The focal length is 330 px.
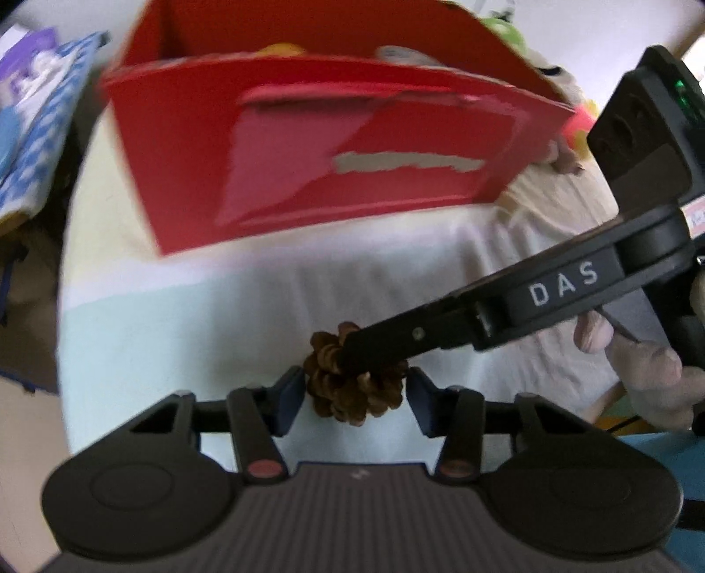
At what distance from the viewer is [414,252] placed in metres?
0.243

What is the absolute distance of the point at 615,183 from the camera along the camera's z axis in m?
0.126

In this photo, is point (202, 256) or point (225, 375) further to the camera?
point (202, 256)

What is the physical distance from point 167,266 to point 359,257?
0.131m

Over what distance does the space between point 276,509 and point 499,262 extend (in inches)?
10.25

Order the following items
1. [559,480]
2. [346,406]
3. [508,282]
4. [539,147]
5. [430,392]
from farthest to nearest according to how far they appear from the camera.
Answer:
1. [539,147]
2. [346,406]
3. [430,392]
4. [508,282]
5. [559,480]

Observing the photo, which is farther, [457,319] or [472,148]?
[472,148]

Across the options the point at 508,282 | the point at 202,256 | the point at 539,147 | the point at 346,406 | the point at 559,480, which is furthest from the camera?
the point at 539,147

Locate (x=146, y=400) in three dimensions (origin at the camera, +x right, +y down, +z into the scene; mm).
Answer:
(-123, 61, 149)

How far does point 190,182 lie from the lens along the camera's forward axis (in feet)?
0.471

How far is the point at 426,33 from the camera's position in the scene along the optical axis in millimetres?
278

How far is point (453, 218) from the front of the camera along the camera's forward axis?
0.267 metres

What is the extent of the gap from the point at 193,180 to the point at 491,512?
176 mm

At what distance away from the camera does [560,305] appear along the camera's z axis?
79 millimetres

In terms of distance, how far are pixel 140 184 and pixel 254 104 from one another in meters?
0.070

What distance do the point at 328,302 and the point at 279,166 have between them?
3.51 inches

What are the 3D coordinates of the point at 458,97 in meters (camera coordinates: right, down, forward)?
(0.053, -0.109, 0.153)

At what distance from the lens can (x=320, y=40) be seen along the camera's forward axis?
25.4 centimetres

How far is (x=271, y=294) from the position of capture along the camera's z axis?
19.9 centimetres

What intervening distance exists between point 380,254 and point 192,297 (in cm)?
13.2

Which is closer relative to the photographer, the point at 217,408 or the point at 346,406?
the point at 217,408

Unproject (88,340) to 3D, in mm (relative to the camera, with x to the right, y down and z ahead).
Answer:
(-171, 29, 149)

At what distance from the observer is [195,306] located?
181 millimetres
